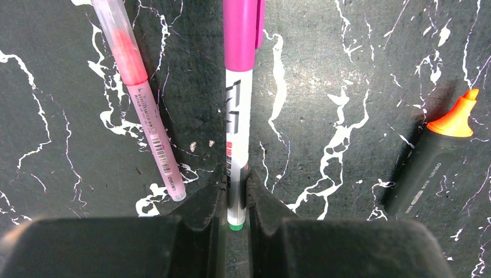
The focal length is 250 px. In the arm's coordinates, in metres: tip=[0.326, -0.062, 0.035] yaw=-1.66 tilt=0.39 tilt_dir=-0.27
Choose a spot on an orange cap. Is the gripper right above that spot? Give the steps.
Orange cap: pixel (450, 125)
Where the gripper would land: (235, 156)
Gap right in the picture: about 0.128 m
Gap up in the picture: about 0.025 m
Picture right, in the arm's axes = (cos(yaw), sin(yaw)) = (cos(-1.66), sin(-1.66)) = (-0.089, -0.996)
Picture up, in the arm's axes = (-sin(yaw), cos(yaw)) = (0.996, -0.089)
Move = gap right * picture right + gap up * picture up = 0.128 * (-0.089, -0.996) + 0.025 * (0.996, -0.089) = (0.014, -0.130) m
Target = tip + move = (0.326, -0.062) + (0.014, -0.130) = (0.340, -0.192) m
Distance to move = sqrt(0.014^2 + (-0.130)^2) = 0.131 m
Lined up (within 0.02 m)? 0.131 >= 0.02, so no
